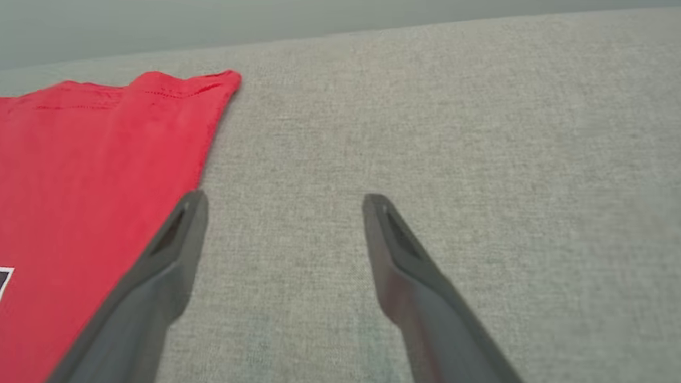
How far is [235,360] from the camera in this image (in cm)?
17.9

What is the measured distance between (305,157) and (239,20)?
358 mm

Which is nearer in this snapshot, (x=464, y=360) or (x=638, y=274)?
(x=464, y=360)

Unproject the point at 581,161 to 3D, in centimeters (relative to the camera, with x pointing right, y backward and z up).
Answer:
(12.4, -22.7, 1.6)

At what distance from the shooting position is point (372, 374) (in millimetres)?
176

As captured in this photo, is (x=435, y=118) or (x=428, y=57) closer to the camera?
(x=435, y=118)

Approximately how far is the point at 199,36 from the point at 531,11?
42.5 cm

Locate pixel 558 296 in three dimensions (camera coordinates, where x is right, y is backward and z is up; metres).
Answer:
(0.093, -0.191, -0.045)

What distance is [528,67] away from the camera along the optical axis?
269mm

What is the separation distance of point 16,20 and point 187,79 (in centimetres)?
46.8

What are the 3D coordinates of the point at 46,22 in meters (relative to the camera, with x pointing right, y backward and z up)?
(-0.443, -0.510, 0.256)

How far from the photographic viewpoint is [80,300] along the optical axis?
0.192 m

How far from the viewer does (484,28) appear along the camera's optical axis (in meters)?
0.300

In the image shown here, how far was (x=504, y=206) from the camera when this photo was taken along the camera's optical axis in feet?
0.703

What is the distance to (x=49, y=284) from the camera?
0.647 ft

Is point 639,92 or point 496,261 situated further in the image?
point 639,92

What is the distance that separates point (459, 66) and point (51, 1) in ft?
1.833

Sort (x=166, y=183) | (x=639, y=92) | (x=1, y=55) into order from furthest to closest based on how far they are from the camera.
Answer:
(x=1, y=55)
(x=639, y=92)
(x=166, y=183)

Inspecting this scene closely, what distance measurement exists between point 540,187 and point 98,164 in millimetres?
264

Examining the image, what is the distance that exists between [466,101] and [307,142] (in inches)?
3.98

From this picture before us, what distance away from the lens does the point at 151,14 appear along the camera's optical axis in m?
0.495

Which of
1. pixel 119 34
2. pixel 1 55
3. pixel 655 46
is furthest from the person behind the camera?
pixel 1 55

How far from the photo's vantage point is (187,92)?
0.271m
